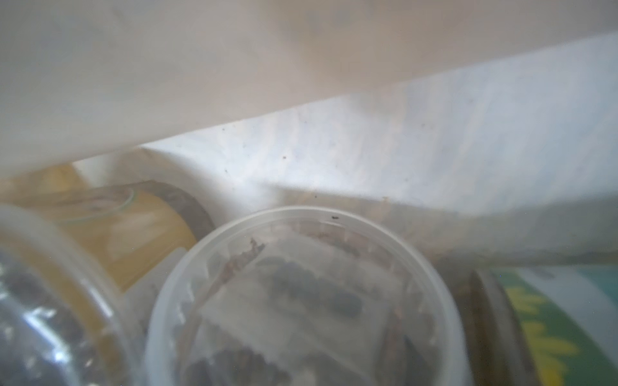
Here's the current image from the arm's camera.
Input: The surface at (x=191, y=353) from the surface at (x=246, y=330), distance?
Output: 0.018 m.
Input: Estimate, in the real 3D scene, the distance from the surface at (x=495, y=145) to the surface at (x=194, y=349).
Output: 0.127 m.
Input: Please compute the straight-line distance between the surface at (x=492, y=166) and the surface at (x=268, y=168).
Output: 0.099 m.
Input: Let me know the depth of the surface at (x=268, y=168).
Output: 0.120 m.
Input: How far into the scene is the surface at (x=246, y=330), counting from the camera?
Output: 0.071 m.
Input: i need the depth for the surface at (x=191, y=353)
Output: 0.068 m.
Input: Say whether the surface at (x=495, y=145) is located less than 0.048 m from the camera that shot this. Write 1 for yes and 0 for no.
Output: 0
